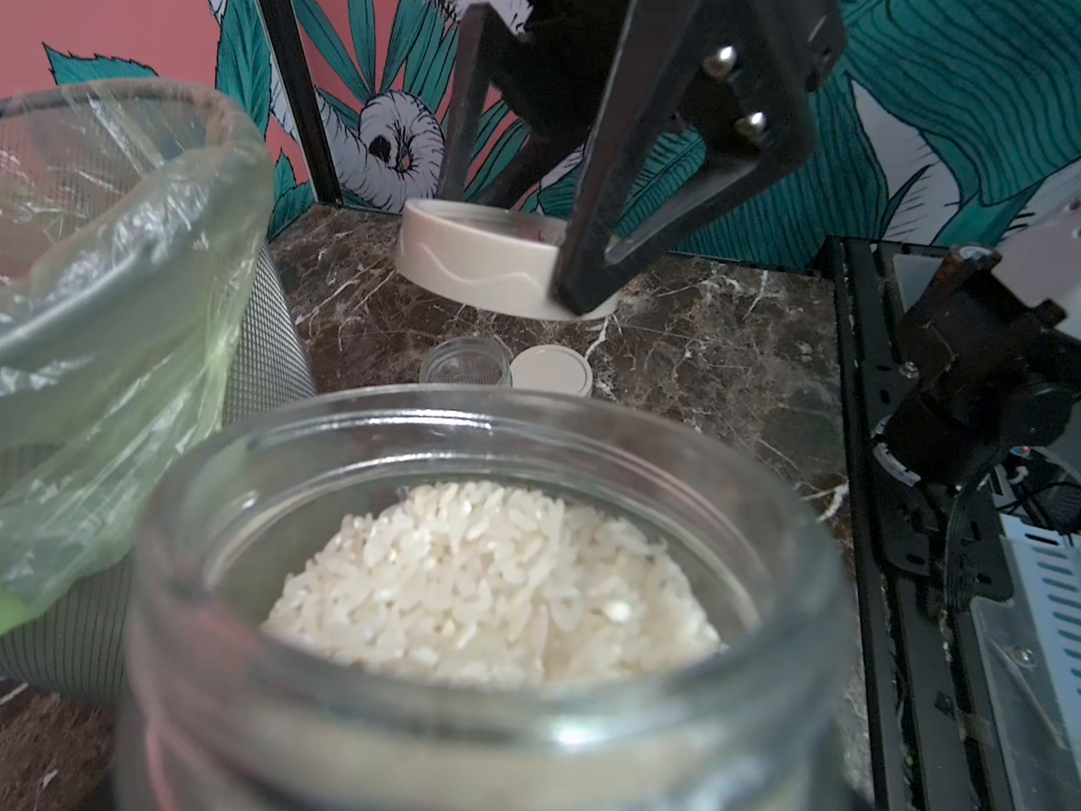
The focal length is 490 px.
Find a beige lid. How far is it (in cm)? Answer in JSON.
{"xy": [477, 253], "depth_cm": 14.0}
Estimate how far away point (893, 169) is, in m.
0.528
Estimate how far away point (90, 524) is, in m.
0.161
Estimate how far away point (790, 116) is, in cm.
12.8
